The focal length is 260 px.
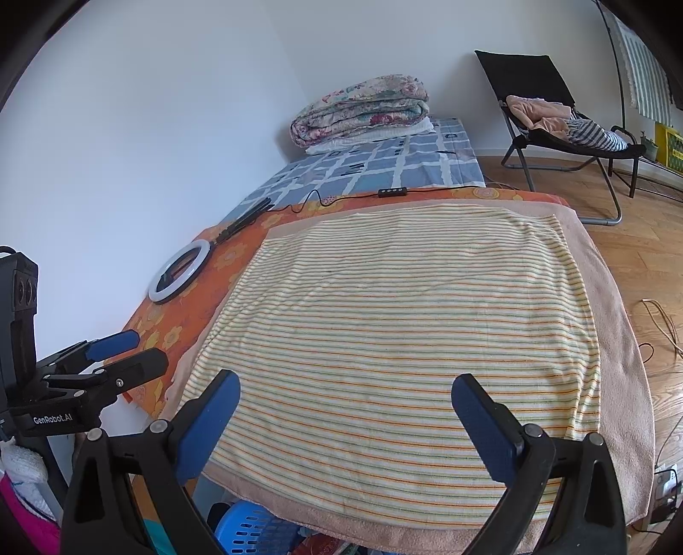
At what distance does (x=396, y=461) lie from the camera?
0.669ft

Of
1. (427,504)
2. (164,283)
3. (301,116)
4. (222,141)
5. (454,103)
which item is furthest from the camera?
(454,103)

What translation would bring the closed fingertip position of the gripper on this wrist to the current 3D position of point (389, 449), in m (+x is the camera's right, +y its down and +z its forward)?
(0.042, 0.106, 0.085)

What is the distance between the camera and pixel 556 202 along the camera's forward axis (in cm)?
41.4

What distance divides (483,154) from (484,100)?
0.402 metres

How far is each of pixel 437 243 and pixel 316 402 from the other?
28.9 cm

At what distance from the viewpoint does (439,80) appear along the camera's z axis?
1.164 m

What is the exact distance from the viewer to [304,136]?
47.87 inches

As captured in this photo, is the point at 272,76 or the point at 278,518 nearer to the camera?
the point at 278,518

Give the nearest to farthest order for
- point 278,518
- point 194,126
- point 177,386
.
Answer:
point 278,518 < point 177,386 < point 194,126

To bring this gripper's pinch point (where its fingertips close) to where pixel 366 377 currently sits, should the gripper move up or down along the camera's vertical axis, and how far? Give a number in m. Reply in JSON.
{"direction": "down", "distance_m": 0.050}

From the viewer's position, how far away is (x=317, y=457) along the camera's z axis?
0.227 metres

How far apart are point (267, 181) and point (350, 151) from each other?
0.458 m

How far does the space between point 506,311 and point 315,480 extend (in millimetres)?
282

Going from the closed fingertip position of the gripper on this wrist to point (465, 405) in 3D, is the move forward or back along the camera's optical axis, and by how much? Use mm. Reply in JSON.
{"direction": "back", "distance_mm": 37}

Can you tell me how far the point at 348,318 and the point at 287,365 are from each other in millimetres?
99

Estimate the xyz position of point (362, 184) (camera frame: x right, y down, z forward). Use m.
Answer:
(0.059, -0.345, 0.752)

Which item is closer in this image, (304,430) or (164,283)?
(304,430)

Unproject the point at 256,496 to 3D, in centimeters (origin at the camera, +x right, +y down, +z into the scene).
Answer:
(-9.5, 21.7, 21.3)

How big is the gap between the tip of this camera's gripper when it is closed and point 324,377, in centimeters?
17.2

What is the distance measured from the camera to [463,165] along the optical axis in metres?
0.662

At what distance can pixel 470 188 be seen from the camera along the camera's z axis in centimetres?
53.0

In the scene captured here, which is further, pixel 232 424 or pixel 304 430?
pixel 232 424

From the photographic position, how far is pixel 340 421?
24.8 centimetres

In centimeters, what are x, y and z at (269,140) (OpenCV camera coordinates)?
(-40.9, -87.2, 123.9)

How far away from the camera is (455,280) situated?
0.323m

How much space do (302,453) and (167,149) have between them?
42.02 inches
